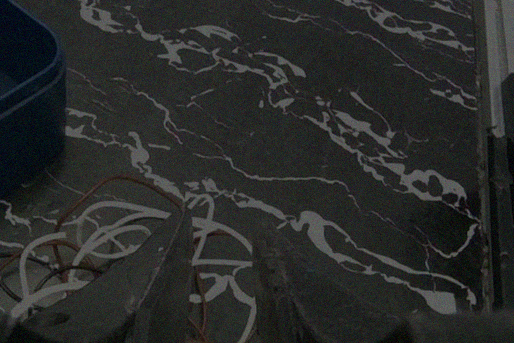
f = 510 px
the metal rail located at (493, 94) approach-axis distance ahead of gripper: 0.202 m.
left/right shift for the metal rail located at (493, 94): 0.202 m to the right.
